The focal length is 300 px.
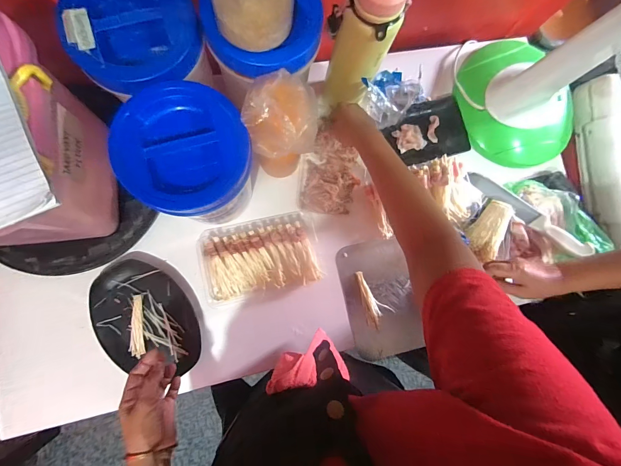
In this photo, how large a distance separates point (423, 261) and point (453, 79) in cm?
50.5

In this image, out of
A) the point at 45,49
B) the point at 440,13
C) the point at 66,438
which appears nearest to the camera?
the point at 45,49

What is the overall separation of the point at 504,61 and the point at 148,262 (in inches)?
34.56

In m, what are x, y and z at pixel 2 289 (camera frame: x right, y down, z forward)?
(-0.552, 0.102, 0.541)

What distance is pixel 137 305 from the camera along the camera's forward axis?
547 millimetres

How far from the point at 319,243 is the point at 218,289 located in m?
0.212

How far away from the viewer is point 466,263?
35.5 cm

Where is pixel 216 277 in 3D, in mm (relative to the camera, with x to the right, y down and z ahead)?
(-176, 83, 569)

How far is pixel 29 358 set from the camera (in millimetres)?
548

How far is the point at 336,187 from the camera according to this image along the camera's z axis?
590mm

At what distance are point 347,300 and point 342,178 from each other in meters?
0.245

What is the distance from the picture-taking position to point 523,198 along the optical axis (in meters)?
0.650

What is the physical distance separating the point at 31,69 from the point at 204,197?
8.64 inches

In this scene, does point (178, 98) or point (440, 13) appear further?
point (440, 13)

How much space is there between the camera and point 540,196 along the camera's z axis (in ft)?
2.141

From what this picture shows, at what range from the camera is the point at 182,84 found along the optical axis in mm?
394

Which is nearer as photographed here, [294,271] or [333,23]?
[333,23]

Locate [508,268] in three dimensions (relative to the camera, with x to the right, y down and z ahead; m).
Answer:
(0.344, 0.062, 0.524)

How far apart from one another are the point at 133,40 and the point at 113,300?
424mm

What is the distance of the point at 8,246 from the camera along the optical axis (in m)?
0.537

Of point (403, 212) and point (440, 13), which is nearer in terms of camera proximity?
point (403, 212)

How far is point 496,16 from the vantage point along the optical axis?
70.2cm

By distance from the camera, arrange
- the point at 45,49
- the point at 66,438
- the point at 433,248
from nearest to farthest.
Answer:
the point at 433,248, the point at 45,49, the point at 66,438
